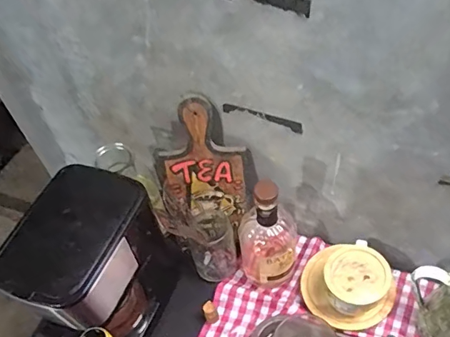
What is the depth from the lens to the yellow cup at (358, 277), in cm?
73.3
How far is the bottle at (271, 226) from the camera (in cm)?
72.6
